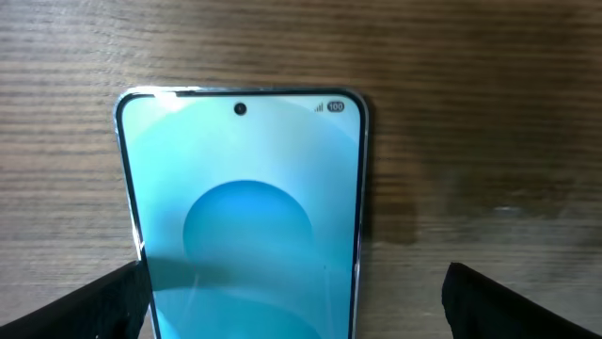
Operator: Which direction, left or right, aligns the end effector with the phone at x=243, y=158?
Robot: left
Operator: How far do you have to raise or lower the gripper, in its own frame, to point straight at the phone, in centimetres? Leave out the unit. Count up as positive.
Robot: 3.5
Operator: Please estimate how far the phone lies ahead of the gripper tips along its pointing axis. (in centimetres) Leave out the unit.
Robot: 1.3
